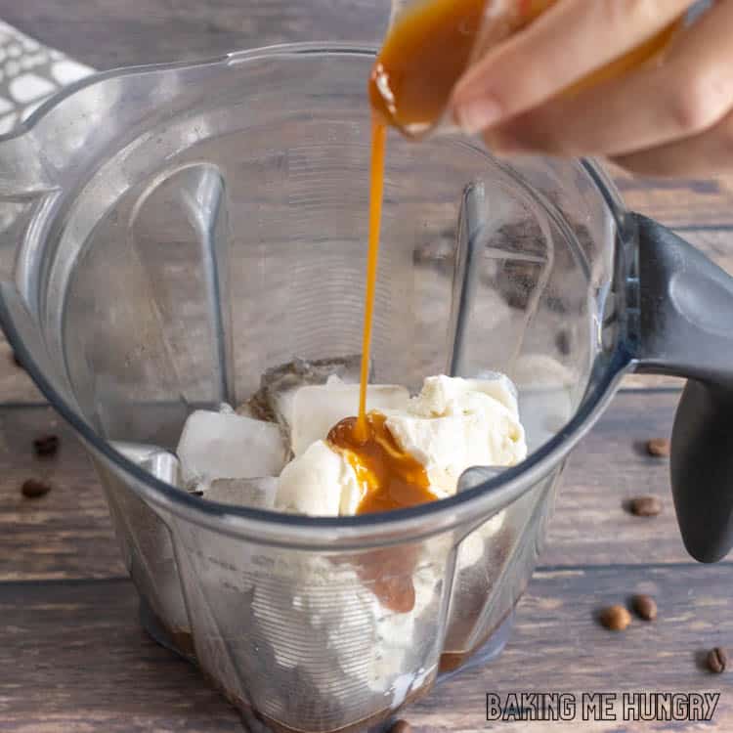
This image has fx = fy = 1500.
Query: Need depth of the vanilla ice cream scoop near <416, 432> from the camera. Use a full sentence.
Result: The range from the camera to the vanilla ice cream scoop near <416, 432> is 428 millimetres.
